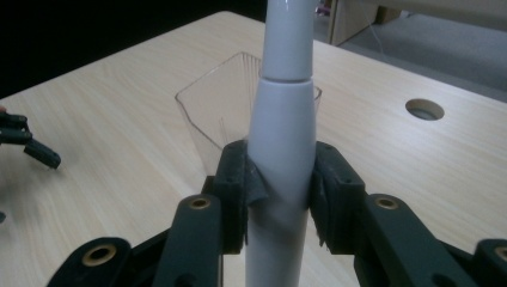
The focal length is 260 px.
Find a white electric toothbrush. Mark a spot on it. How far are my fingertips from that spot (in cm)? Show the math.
Where the fingertips would meet: pixel (273, 158), depth ≈ 11.2 cm
White electric toothbrush: pixel (282, 123), depth ≈ 8.3 cm
Forward = object depth - fingertip depth = 8.3 - 11.2 = -2.9 cm
Right of the fingertips ≈ 0.1 cm
Down from the fingertips ≈ -1.3 cm
Distance = √(forward² + right² + down²) = √((-2.9)² + 0.1² + (-1.3)²) = 3.2 cm
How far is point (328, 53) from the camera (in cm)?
49.6
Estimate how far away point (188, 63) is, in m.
0.51
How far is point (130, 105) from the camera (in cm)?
42.4
